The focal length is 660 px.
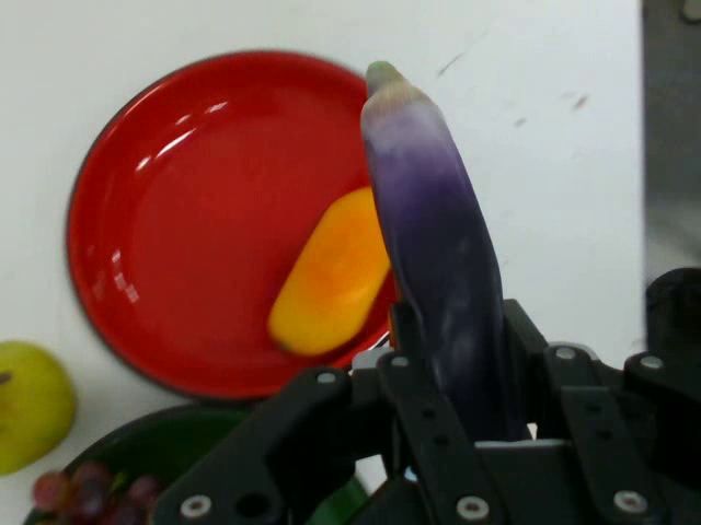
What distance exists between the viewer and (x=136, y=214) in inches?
18.30

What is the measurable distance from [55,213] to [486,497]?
1.461 feet

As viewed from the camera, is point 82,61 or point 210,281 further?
point 82,61

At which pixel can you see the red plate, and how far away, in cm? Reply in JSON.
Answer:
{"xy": [164, 218], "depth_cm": 46.6}

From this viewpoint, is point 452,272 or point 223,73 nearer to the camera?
point 452,272

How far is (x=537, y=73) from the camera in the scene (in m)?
0.504

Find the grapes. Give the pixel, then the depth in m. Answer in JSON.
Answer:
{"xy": [93, 492], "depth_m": 0.365}

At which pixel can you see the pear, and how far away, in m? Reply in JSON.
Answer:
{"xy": [30, 405], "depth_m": 0.399}

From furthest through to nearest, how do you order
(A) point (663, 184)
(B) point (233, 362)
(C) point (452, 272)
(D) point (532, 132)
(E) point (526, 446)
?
(A) point (663, 184) → (D) point (532, 132) → (B) point (233, 362) → (C) point (452, 272) → (E) point (526, 446)

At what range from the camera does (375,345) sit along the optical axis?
408mm

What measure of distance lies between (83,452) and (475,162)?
1.058 ft

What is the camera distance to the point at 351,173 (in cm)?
46.9

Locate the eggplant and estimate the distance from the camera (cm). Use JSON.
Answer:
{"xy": [439, 252], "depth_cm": 17.5}

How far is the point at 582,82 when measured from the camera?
50.2cm

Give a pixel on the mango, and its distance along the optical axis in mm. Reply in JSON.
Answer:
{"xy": [329, 279], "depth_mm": 398}

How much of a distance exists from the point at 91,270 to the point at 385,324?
0.647 ft

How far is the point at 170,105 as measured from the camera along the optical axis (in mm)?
467

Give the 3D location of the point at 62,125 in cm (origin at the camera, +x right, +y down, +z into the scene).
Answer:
(-21.2, -10.1, 49.1)

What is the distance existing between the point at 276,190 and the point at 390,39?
0.153 m

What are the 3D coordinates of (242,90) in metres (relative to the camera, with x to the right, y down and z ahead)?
(-0.078, -0.124, 0.478)

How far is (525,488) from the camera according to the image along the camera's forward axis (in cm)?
10.7

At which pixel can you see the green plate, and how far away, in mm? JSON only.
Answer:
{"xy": [196, 431], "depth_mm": 401}

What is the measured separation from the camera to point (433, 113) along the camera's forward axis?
0.182m
